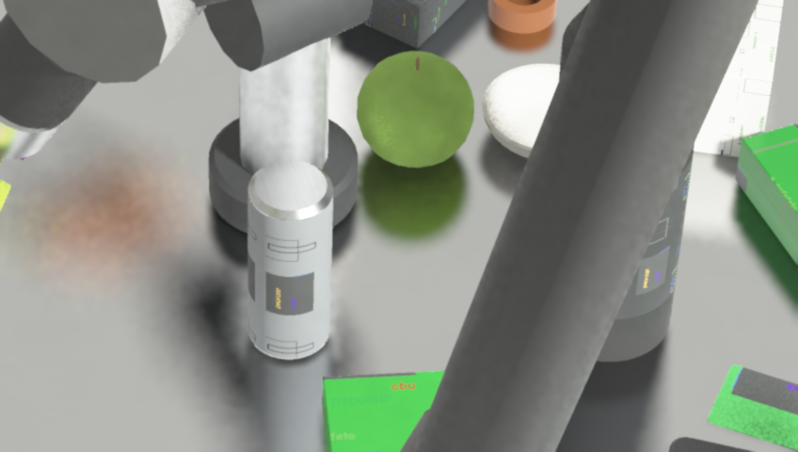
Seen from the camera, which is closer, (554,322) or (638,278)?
(554,322)

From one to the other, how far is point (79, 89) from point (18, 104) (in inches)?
1.37

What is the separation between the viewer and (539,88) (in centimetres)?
217.7

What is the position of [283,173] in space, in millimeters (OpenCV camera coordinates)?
(-72, -32, 1930)

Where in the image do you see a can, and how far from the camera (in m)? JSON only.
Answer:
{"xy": [289, 258], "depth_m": 1.931}

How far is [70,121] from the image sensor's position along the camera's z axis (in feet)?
7.064

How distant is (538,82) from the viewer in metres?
2.177

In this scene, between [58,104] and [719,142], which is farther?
[719,142]

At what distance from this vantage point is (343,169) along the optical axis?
2.077m

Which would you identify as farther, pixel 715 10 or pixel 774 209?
pixel 774 209

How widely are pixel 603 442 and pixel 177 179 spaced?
362mm

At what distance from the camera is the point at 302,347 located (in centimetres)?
199.0

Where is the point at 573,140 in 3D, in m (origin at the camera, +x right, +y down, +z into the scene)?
(0.081, -0.040, 1.448)

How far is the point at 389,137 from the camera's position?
6.854 ft

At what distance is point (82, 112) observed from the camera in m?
2.160

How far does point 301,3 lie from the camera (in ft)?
6.396

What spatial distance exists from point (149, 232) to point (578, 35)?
2.300 feet

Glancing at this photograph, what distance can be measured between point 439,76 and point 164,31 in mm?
640
